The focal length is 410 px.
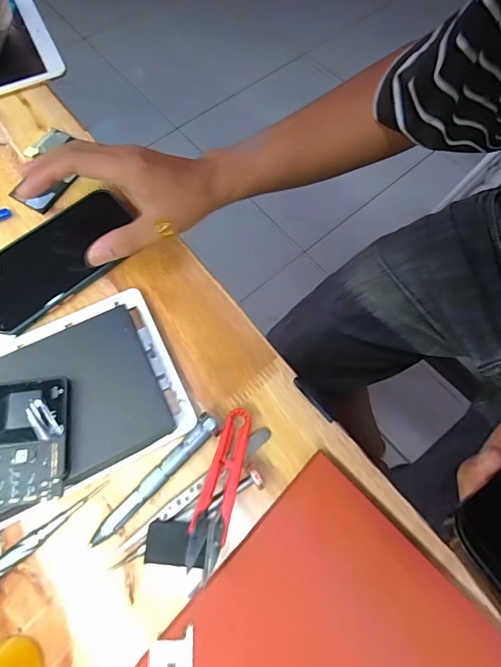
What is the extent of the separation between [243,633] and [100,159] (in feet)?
1.05

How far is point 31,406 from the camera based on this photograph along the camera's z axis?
0.28m

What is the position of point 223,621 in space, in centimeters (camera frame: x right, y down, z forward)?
(-2.0, 16.7, 28.7)

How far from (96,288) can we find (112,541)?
183 millimetres

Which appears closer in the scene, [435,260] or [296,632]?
[296,632]

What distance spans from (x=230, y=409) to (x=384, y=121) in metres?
0.28

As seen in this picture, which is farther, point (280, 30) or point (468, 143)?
point (280, 30)

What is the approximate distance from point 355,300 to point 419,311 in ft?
0.25

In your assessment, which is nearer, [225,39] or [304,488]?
[304,488]

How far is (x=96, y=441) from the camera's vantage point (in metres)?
0.29

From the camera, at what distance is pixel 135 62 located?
133.3 cm

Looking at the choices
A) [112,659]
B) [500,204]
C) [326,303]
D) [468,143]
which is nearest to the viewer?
[112,659]

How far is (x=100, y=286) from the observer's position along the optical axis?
0.34 metres

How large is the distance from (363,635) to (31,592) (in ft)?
0.68

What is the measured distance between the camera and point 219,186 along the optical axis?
32.8 cm

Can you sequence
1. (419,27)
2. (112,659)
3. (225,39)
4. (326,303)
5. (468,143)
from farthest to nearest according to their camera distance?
(419,27)
(225,39)
(326,303)
(468,143)
(112,659)

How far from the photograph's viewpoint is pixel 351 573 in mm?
310

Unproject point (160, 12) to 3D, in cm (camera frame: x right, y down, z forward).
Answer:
(-33.4, -121.5, 133.1)

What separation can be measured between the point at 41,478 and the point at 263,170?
0.28 meters

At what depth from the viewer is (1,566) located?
272mm

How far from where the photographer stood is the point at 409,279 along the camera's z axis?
0.54 metres

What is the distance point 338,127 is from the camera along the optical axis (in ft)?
1.14

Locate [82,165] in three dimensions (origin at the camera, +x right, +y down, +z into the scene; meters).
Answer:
(-0.122, -0.123, 0.270)
